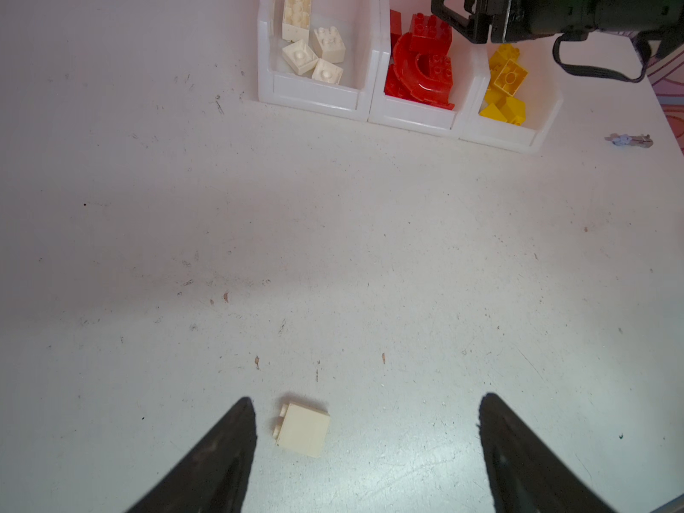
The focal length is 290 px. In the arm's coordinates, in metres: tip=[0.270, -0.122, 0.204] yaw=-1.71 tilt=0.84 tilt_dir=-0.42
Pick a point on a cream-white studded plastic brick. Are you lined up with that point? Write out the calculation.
Cream-white studded plastic brick: pixel (300, 433)
Spot straight below the gripper: (305, 377)
Error right in the picture ≈ -0.003 m
Error up in the picture ≈ -0.040 m
Picture right, in the arm's axes = (cos(yaw), sin(yaw)) = (cos(-1.71), sin(-1.71)) = (-0.139, -0.990)
Picture up, in the arm's axes = (-sin(yaw), cos(yaw)) = (0.990, -0.139)
Move = error right × picture right + error up × picture up = -0.003 × (-0.139, -0.990) + (-0.040) × (0.990, -0.139) = (-0.039, 0.009) m
Goal = tip + move = (0.270, -0.122) + (-0.039, 0.009) = (0.231, -0.113) m
Length of the move = √((-0.039)² + 0.009²) = 0.040 m
Lined up (within 0.02 m)? 0.040 ≥ 0.02, so no
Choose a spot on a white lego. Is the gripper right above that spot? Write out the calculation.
White lego: pixel (329, 47)
Spot straight below the gripper: (305, 377)
Error right in the picture ≈ 0.005 m
Error up in the picture ≈ 0.354 m
Picture right, in the arm's axes = (cos(yaw), sin(yaw)) = (cos(-1.71), sin(-1.71)) = (-0.139, -0.990)
Picture up, in the arm's axes = (-sin(yaw), cos(yaw)) = (0.990, -0.139)
Move = error right × picture right + error up × picture up = 0.005 × (-0.139, -0.990) + 0.354 × (0.990, -0.139) = (0.350, -0.054) m
Goal = tip + move = (0.270, -0.122) + (0.350, -0.054) = (0.620, -0.176) m
Length of the move = √(0.350² + (-0.054)²) = 0.354 m
Lined up (within 0.02 m)? 0.354 ≥ 0.02, so no
